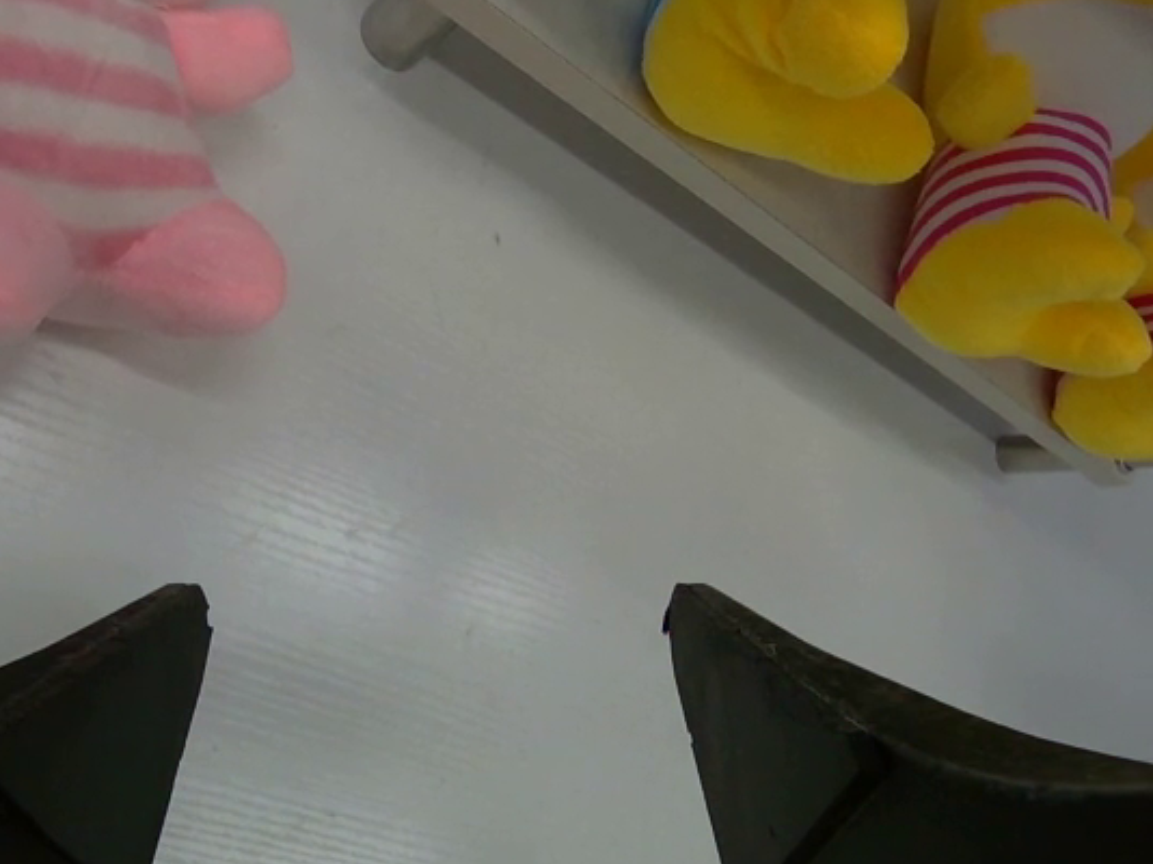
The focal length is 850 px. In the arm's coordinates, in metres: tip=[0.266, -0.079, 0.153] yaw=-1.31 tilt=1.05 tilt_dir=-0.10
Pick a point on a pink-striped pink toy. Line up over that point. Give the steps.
Pink-striped pink toy: at (39, 173)
Spot straight below the gripper: (216, 582)
Offset right in the picture ≈ -0.060 m
Offset up in the picture ≈ 0.095 m
Picture right, in the arm's axes = (cos(yaw), sin(yaw)) = (cos(-1.31), sin(-1.31)) = (0.258, -0.966)
Picture up, in the arm's axes = (-sin(yaw), cos(yaw)) = (0.966, 0.258)
Move = offset right · picture right + offset up · picture up = -0.060 · (0.258, -0.966) + 0.095 · (0.966, 0.258) = (0.076, 0.082) m
Target = tip + move = (0.266, -0.079) + (0.076, 0.082) = (0.342, 0.003) m
Distance to move = √(0.076² + 0.082²) = 0.112 m
Lined up before the move (within 0.02 m)? 0.112 ≥ 0.02, so no
